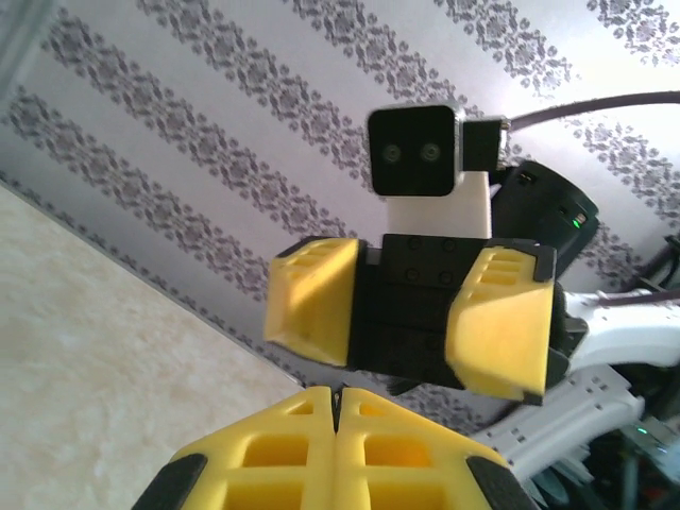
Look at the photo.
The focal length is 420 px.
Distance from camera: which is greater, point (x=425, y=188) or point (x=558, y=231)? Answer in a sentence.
Point (x=558, y=231) is the farther one.
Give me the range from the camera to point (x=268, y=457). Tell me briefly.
7.4 centimeters.
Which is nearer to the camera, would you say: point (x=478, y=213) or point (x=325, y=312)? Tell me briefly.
Point (x=325, y=312).
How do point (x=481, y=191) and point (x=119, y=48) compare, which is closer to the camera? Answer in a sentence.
Point (x=481, y=191) is closer.
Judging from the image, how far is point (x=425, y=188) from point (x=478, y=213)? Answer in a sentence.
I get 2.7 centimeters.
